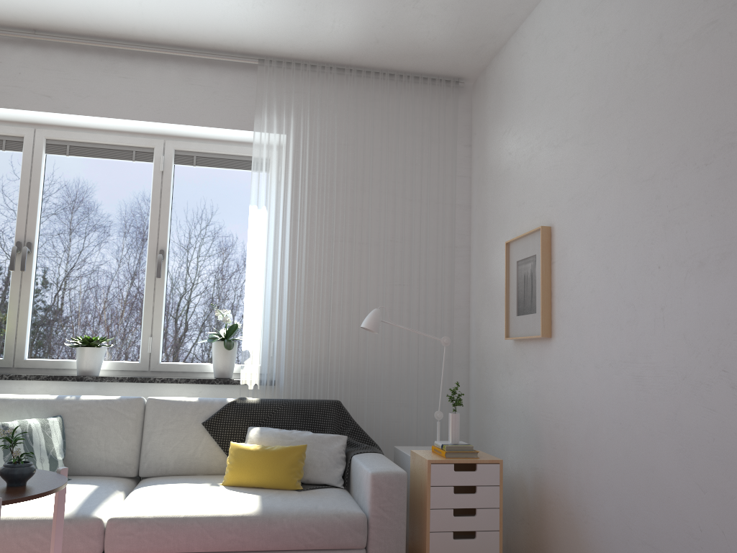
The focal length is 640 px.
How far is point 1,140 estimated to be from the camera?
12.7 feet

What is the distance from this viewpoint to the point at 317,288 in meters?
3.81

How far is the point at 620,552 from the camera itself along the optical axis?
2336 mm

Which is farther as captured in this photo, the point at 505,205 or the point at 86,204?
the point at 86,204

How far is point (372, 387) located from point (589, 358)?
1511mm

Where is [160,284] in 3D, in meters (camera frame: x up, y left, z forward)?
(0.02, 1.28, 3.93)

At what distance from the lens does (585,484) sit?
2.60 meters

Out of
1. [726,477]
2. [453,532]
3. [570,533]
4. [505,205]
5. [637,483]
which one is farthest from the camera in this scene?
[505,205]

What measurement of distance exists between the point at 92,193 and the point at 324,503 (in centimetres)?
246

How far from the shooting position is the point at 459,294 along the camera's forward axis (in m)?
4.06

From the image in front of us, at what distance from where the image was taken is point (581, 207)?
274 centimetres

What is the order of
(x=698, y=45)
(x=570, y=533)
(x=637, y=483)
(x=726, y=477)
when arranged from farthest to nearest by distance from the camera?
(x=570, y=533) → (x=637, y=483) → (x=698, y=45) → (x=726, y=477)

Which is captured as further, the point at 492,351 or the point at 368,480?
the point at 492,351

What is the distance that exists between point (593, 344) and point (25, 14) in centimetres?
343

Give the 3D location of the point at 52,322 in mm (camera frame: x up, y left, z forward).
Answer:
(-207, 1896, 3833)

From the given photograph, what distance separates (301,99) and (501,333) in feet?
6.07

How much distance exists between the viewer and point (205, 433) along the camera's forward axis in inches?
130

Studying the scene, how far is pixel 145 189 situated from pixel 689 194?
10.3ft

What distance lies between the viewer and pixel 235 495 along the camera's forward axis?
279cm

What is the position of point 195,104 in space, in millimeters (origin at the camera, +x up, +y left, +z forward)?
(1111, 1052, 3877)

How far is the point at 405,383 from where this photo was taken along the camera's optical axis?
3.85 meters

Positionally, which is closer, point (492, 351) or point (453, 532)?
point (453, 532)

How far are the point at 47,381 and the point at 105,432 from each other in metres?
0.61
